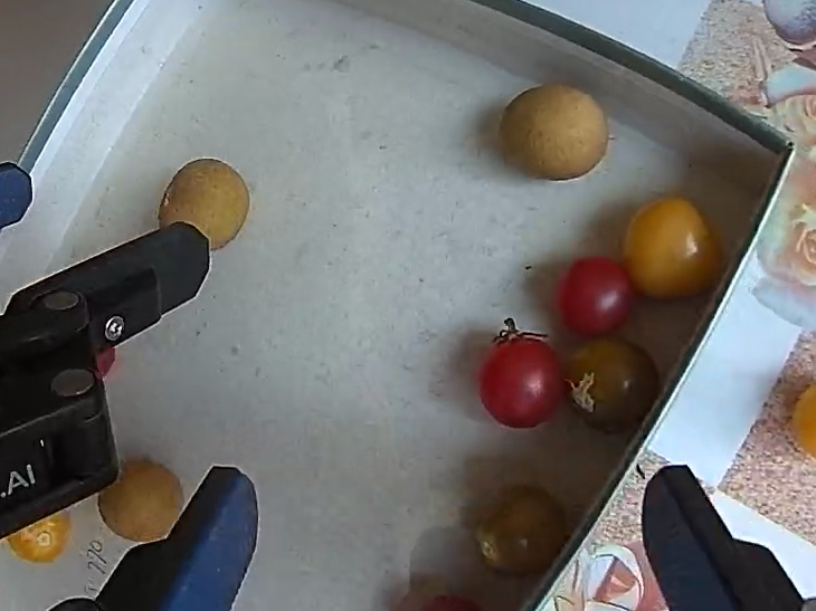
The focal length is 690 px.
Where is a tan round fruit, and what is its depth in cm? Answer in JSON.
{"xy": [206, 193], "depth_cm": 18.8}
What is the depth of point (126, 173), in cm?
22.5
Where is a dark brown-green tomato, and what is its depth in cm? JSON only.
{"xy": [609, 375], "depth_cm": 15.3}
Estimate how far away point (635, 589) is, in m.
0.163
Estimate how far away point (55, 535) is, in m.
0.196
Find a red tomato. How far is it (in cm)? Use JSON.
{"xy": [597, 289], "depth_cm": 16.1}
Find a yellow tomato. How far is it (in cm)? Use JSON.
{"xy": [672, 254], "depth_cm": 15.4}
